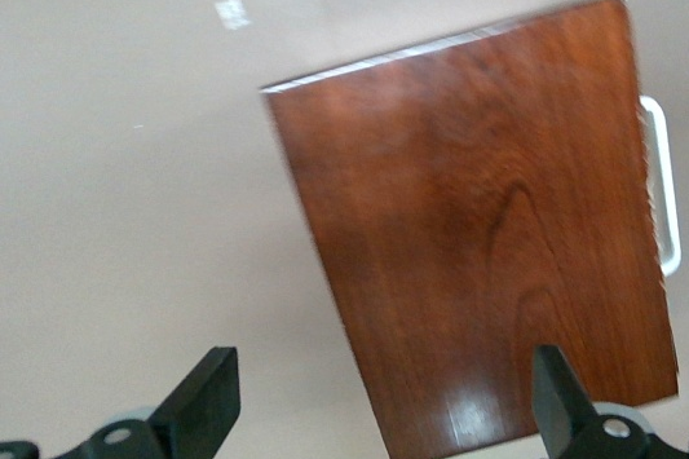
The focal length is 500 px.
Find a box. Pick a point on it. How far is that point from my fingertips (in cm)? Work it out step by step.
Where the fingertips would meet: pixel (386, 357), depth ≈ 16.4 cm
Box: pixel (478, 226), depth ≈ 37.7 cm
Forward = object depth - fingertip depth = 37.7 - 16.4 = 21.3 cm
Right of the fingertips ≈ 5.6 cm
Down from the fingertips ≈ -1.8 cm
Straight-line distance = √(forward² + right² + down²) = √(21.3² + 5.6² + (-1.8)²) = 22.1 cm
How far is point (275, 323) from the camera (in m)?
0.618
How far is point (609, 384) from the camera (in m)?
0.419
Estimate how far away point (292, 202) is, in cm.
58.0
